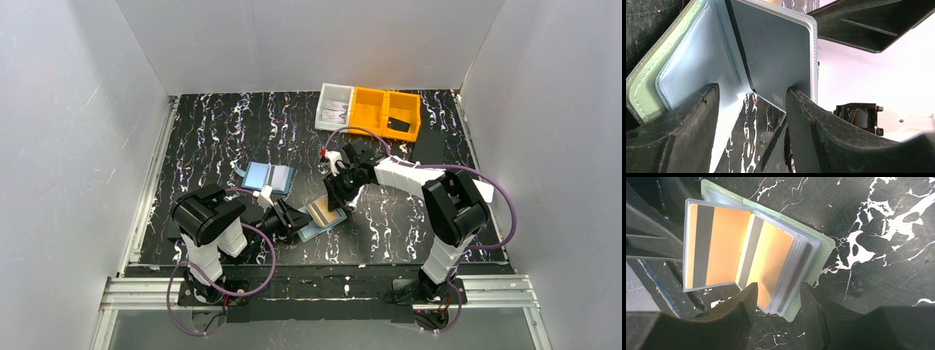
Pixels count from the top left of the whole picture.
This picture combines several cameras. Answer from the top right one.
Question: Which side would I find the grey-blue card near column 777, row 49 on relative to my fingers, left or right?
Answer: The lateral correction needed for the grey-blue card near column 777, row 49 is to the right.

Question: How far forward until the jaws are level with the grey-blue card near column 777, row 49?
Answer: Depth-wise, along the approach, the grey-blue card near column 777, row 49 lies in front of the fingers by 0.7 centimetres.

